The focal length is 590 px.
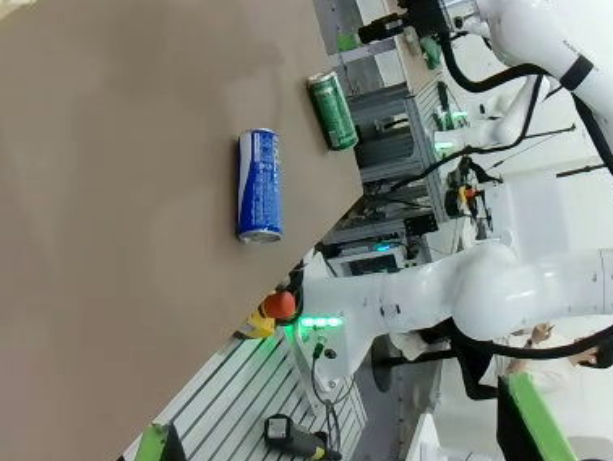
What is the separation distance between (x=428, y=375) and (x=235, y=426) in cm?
376.3

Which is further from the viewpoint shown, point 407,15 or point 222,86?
point 407,15

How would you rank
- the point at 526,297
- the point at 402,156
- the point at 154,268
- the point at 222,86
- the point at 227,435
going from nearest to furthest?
the point at 154,268 < the point at 222,86 < the point at 227,435 < the point at 526,297 < the point at 402,156

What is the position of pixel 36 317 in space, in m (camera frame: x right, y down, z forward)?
(-0.203, 0.065, 0.408)

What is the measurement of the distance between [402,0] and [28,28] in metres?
0.607

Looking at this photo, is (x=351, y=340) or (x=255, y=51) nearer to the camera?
(x=255, y=51)

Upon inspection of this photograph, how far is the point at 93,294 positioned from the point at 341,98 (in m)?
0.637

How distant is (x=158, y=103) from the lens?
1.941 feet

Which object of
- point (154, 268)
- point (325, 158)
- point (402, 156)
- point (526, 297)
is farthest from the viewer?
point (402, 156)

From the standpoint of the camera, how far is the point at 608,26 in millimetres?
3597

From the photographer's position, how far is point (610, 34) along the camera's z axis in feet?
11.869

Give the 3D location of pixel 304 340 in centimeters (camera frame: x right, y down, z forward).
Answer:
(-0.4, 19.3, 102.8)

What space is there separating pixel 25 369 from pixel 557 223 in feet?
9.181

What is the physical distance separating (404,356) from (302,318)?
2764 millimetres

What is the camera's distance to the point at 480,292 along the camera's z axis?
896mm

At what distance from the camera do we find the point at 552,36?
788 mm

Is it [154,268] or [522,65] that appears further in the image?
[522,65]

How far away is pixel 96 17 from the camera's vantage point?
0.515m

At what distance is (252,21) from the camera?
82.3 centimetres

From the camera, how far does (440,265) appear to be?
0.999m

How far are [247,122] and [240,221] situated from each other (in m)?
0.155

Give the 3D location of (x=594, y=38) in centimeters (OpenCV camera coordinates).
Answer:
(203.9, -136.5, 368.4)

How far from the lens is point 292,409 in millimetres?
986
